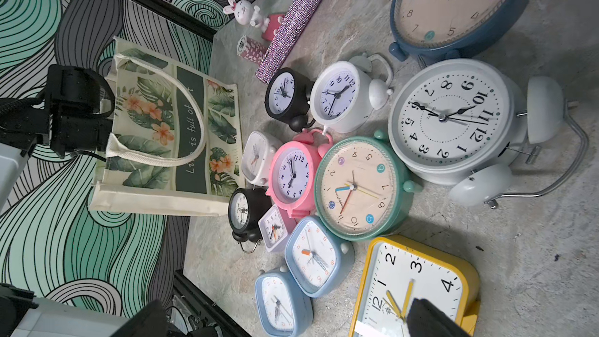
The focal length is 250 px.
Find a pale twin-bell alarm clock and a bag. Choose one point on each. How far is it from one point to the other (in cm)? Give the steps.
Pale twin-bell alarm clock: pixel (346, 96), depth ≈ 34.2 cm
Bag: pixel (170, 170), depth ≈ 46.0 cm
Offset in the image plane ≈ 31.2 cm
Depth offset = 46.0 - 34.2 = 11.8 cm
Straight-line distance = √(offset in the image plane² + depth offset²) = √(31.2² + 11.8²) = 33.4 cm
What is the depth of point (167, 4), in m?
0.716
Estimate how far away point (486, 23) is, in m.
0.234
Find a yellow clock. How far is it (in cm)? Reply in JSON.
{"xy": [409, 271], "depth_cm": 26.2}
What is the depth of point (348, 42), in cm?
39.3
